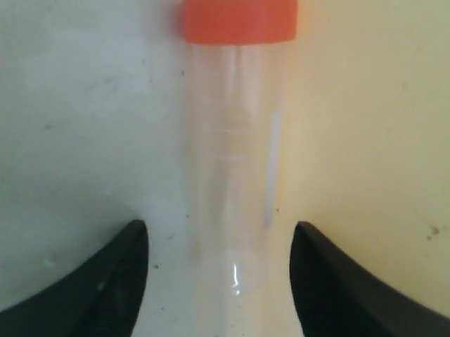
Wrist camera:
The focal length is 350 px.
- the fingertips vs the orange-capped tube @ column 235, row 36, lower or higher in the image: Lower
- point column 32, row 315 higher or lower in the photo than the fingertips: Lower
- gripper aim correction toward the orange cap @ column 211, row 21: Left 0.3 cm, up 7.3 cm
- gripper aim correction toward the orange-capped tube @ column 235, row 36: Right 0.4 cm, up 6.9 cm
